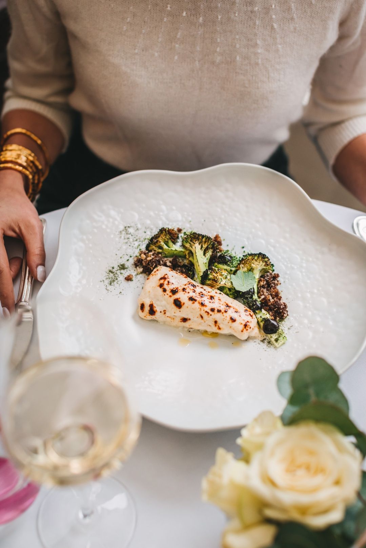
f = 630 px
The fish fillet — how wide is it in reality? 4.3 cm
The silver knife or the cream rose at (305,475), which one's closer? The cream rose
bigger one? the roasted broccoli floret at (253,299) vs the fish fillet The fish fillet
Width across the cream rose at (305,475), please. 6.8 cm
Which is closer to where the photo was taken from, the green eucalyptus leaf at (325,416) or the knife handle at (26,277)? The green eucalyptus leaf
